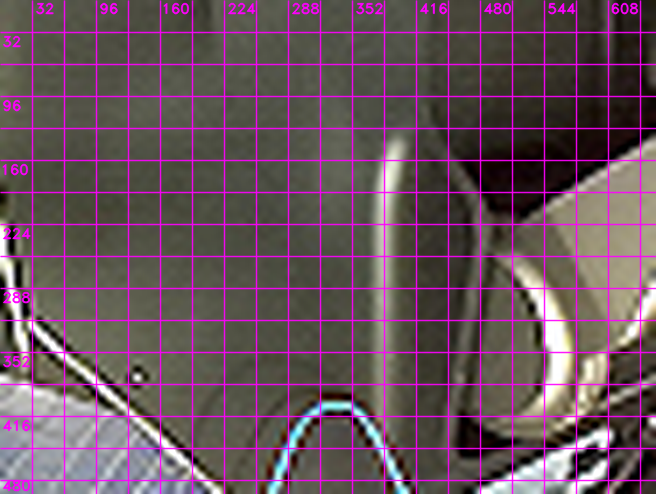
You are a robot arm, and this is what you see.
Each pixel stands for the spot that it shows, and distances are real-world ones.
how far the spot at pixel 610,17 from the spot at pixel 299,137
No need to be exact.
269 millimetres
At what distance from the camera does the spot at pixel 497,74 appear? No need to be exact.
407 millimetres
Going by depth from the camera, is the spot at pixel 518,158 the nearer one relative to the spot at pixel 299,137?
no
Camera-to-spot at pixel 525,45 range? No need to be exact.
418 millimetres
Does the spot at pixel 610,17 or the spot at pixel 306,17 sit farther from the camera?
the spot at pixel 610,17
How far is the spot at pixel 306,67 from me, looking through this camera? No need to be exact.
299 millimetres
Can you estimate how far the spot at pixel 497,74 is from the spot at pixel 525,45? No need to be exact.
30 millimetres
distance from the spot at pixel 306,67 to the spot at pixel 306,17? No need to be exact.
21 millimetres
